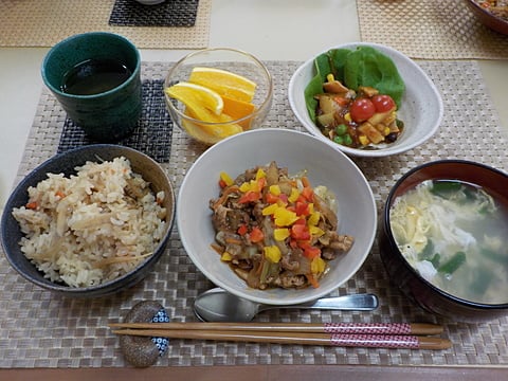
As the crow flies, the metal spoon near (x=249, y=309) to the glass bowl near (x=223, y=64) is 9.5 in.
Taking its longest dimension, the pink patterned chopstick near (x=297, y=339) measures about 9.0 in.
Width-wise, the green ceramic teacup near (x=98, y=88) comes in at 2.9 in.
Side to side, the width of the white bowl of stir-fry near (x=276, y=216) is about 5.5 in.
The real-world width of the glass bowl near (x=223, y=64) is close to 3.7 in.
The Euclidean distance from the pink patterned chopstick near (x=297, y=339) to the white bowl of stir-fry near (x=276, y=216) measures 3.3 in.
